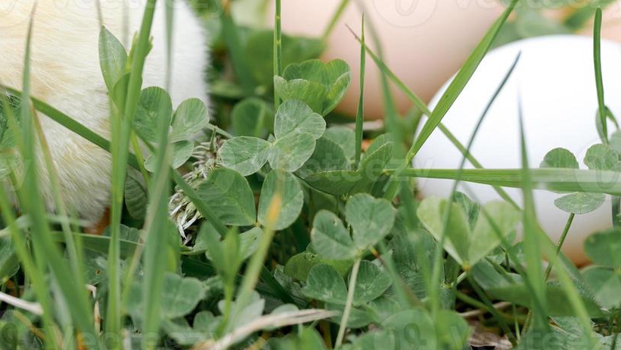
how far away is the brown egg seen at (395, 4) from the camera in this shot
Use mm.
It's 294 mm away.
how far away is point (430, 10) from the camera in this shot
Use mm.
It's 293 mm away.
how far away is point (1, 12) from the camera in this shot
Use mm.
It's 239 mm away.
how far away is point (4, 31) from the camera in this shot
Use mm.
It's 237 mm away.
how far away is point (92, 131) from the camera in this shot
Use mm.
It's 238 mm away.
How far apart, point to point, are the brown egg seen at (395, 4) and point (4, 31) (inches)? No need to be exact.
It comes to 4 in.
